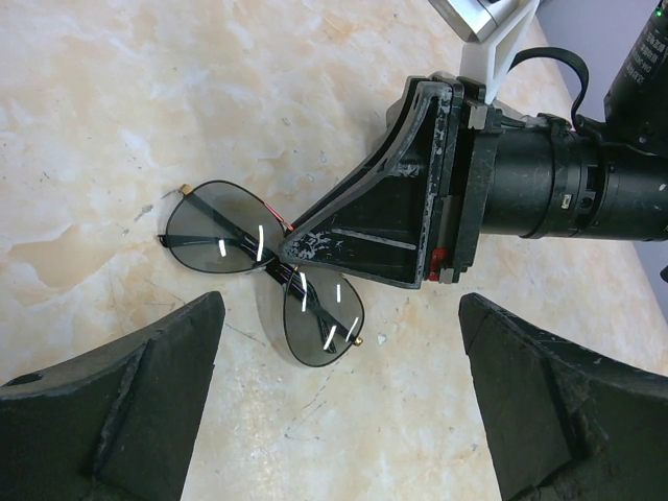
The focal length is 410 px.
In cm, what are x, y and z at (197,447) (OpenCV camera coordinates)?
(-7.1, 9.9, 20.4)

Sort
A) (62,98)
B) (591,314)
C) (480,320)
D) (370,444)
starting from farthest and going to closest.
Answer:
(591,314)
(370,444)
(62,98)
(480,320)

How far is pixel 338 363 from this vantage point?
267 mm

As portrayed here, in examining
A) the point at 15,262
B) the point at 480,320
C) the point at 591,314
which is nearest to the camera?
the point at 480,320

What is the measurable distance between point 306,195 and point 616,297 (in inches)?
19.46

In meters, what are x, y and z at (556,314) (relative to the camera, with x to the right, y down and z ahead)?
(0.242, 0.070, 0.450)

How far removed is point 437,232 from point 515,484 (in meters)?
0.12

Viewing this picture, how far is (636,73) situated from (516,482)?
16.4 centimetres

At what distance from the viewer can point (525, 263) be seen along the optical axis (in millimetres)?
444

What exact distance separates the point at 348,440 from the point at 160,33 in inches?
11.48

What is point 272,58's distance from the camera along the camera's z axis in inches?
12.64

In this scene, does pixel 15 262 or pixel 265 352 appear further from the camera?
pixel 265 352

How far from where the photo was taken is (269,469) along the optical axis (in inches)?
8.67

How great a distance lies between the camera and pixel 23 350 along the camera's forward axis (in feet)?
0.58

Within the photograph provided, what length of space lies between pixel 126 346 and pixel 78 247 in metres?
0.13

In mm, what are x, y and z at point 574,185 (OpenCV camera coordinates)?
(110, -31, 189)

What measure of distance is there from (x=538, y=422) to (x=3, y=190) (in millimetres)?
237

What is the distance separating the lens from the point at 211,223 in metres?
0.25

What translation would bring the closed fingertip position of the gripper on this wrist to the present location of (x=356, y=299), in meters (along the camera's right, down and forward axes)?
(0.011, 0.015, 0.143)

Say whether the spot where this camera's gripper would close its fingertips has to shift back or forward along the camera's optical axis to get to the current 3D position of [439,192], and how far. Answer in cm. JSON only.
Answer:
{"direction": "forward", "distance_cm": 4.0}

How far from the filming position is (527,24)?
17.2cm

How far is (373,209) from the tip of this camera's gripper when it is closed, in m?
0.07

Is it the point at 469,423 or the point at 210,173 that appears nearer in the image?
the point at 210,173

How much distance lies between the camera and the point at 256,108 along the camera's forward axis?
296 mm

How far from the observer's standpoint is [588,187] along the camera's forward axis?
0.19 metres

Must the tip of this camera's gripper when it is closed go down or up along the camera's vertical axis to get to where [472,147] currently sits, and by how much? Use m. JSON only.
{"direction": "up", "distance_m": 0.064}

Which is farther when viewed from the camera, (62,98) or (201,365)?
(62,98)
